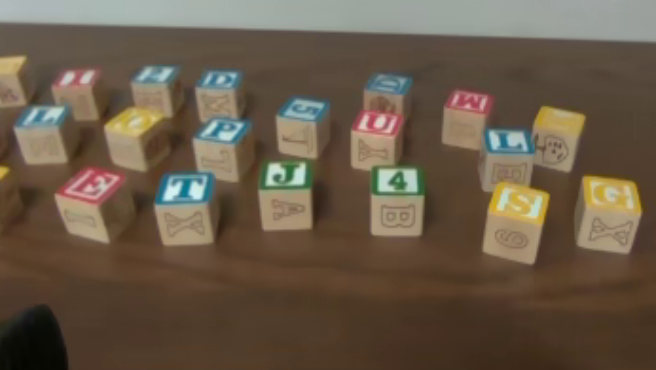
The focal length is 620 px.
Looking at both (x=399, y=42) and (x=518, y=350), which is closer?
(x=518, y=350)

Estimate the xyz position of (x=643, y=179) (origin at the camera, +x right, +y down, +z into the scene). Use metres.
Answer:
(0.212, -0.004, 0.400)

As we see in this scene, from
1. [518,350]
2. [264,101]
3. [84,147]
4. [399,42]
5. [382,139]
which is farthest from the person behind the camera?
[399,42]

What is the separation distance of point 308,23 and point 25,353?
1.826ft

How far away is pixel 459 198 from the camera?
392 millimetres

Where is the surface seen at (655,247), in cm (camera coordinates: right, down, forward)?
(18.9, 3.6, 34.8)

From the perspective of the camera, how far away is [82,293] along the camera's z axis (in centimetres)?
33.7

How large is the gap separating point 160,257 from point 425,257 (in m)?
0.150

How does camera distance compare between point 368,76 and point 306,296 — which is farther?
point 368,76

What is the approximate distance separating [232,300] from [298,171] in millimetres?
84

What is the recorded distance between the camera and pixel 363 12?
59.8cm

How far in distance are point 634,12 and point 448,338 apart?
1.396 feet

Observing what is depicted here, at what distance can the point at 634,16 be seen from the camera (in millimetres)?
566

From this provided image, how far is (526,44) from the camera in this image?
1.895 feet

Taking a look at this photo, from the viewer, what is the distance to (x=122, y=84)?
529 millimetres

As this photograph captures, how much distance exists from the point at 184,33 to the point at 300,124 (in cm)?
26.6

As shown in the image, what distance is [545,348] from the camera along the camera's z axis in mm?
297

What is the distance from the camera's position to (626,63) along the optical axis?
542 millimetres

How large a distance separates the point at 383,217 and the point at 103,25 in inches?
16.88

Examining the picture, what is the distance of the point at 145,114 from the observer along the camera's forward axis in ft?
1.390

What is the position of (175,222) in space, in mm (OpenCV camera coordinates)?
(-85, 20, 353)

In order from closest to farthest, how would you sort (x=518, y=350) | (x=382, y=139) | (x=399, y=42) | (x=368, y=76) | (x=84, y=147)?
(x=518, y=350)
(x=382, y=139)
(x=84, y=147)
(x=368, y=76)
(x=399, y=42)
